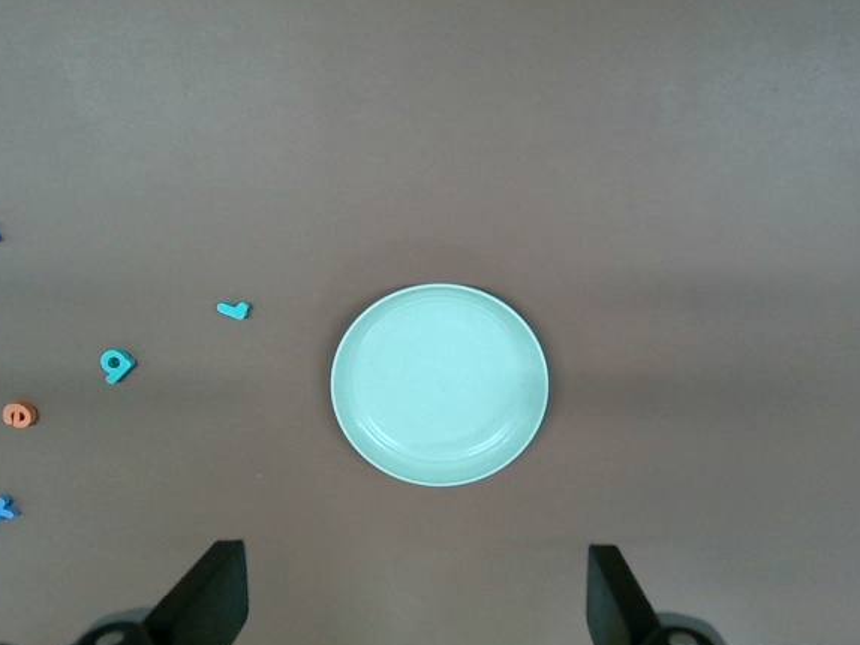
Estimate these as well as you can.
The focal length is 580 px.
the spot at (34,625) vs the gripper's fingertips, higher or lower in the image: lower
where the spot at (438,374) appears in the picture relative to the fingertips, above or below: above
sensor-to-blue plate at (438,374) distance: 0.546 metres
